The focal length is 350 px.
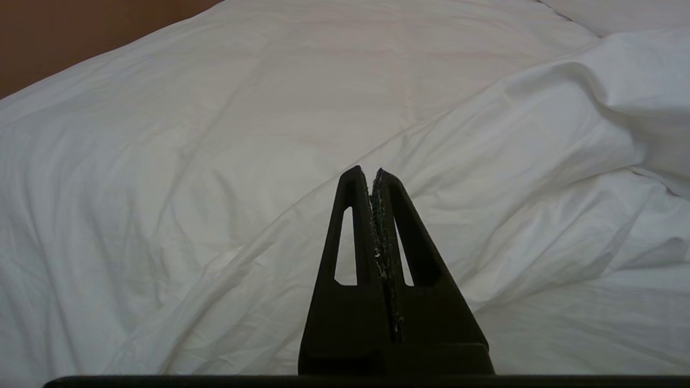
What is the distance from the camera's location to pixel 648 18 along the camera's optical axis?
0.82 m

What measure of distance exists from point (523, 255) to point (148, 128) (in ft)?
1.60

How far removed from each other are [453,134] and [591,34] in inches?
31.17

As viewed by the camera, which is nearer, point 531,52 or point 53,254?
point 53,254

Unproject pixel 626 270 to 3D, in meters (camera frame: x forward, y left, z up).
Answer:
(0.355, -0.288, -0.077)

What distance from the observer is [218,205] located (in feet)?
1.31

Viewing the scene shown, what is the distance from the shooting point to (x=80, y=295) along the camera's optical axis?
396mm

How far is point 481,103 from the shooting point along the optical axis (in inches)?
10.99

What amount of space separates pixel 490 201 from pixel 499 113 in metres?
0.07

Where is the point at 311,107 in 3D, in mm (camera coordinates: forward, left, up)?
(525, 52, 132)

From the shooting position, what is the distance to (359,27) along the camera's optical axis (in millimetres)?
904

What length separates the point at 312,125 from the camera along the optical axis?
47.8cm

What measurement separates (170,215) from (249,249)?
0.17 m

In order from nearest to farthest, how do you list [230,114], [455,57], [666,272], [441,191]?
[441,191], [666,272], [230,114], [455,57]

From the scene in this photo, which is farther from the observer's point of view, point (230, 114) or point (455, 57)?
point (455, 57)

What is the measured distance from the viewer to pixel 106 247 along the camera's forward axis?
40.3cm

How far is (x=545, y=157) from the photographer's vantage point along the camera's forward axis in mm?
273

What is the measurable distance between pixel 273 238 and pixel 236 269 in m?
0.04

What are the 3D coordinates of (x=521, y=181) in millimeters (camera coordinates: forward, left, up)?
(268, -135, 11)

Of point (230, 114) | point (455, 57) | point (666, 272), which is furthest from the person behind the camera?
point (455, 57)

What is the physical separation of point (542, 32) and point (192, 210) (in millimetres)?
889

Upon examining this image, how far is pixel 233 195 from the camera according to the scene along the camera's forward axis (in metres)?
0.40
